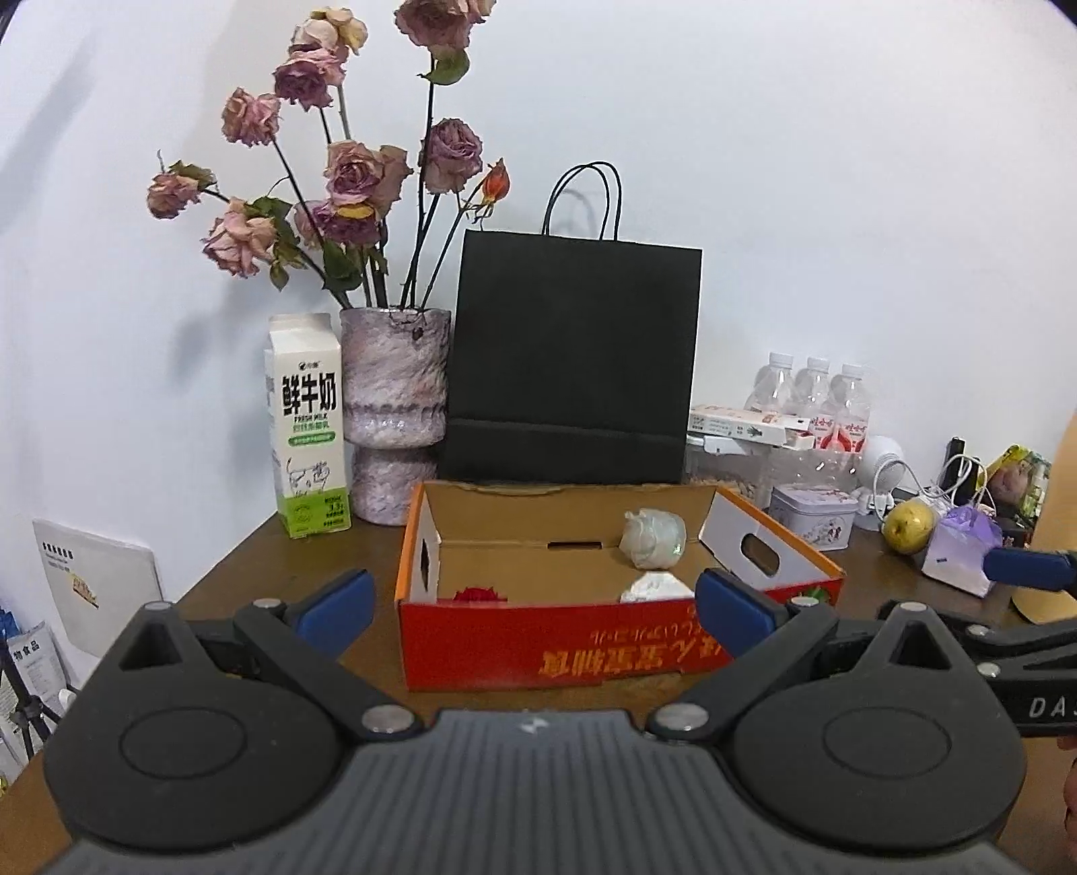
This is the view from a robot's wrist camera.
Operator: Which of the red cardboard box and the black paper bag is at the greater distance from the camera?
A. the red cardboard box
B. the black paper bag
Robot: B
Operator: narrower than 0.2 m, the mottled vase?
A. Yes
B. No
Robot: A
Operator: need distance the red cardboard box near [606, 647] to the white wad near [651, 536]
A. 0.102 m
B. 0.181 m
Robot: B
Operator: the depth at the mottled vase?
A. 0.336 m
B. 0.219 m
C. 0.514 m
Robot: C
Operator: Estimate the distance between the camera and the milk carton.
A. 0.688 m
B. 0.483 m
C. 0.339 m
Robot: B
